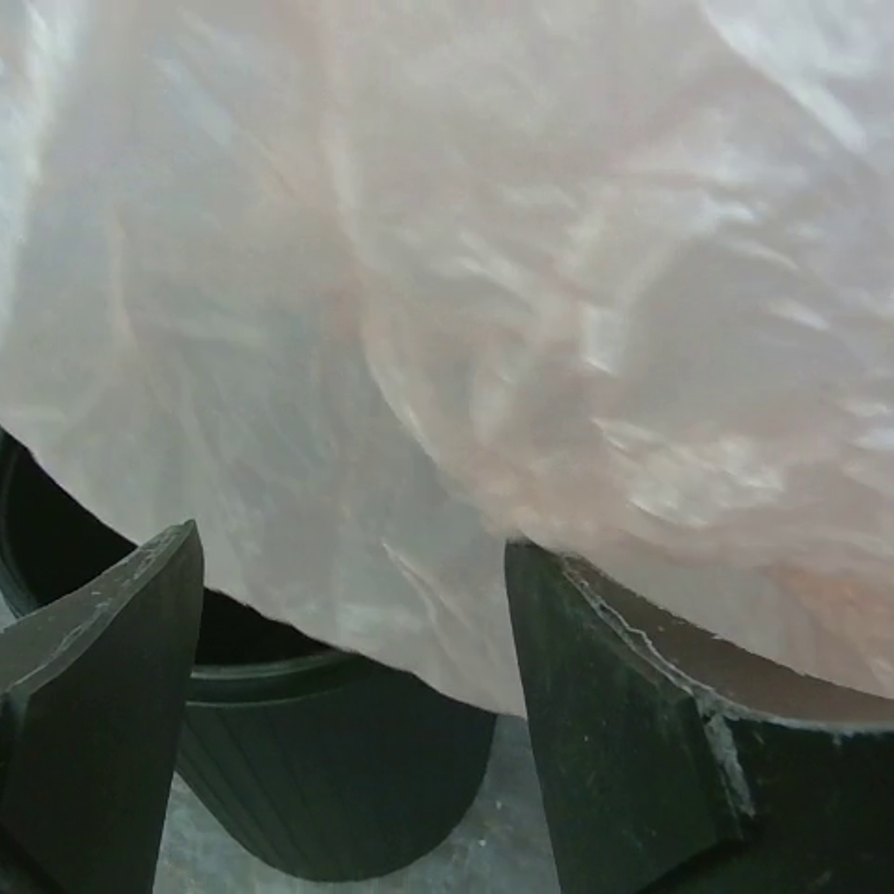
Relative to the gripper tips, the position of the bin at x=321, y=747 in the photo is lower.
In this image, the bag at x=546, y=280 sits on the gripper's right.
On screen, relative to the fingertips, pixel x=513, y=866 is lower.
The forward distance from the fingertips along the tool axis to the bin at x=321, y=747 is 2.2 cm.
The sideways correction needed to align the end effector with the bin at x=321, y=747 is 1.3 cm left.
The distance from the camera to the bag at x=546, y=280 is 13.0 cm.
